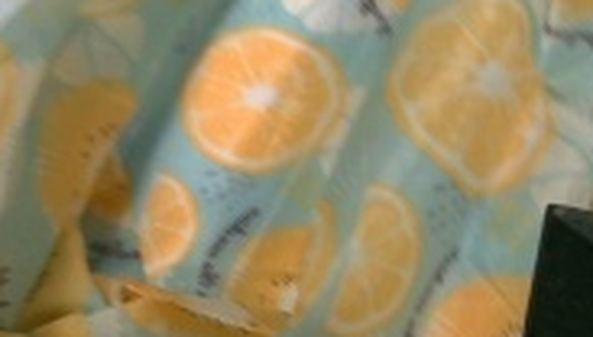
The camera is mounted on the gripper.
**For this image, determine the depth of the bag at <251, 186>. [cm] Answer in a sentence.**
The bag at <251, 186> has a depth from the camera of 22cm.

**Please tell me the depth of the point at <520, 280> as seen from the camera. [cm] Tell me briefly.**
Measured from the camera, the point at <520, 280> is 18cm away.

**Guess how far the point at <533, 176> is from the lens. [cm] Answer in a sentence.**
The distance between the camera and the point at <533, 176> comes out to 19cm.

